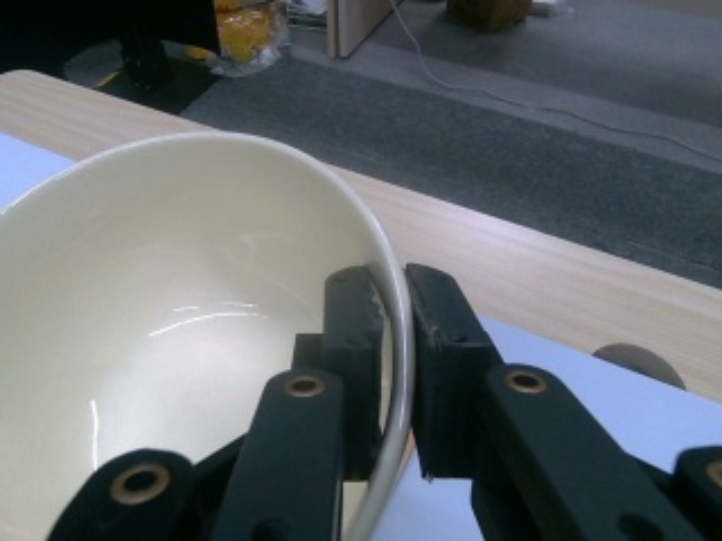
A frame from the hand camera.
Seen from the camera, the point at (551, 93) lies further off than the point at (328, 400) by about 144.5 cm.
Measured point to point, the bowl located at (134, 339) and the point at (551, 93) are 159.6 cm apart.
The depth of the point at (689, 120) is 143.2 cm.
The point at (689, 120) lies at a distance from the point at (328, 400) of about 171.8 cm.
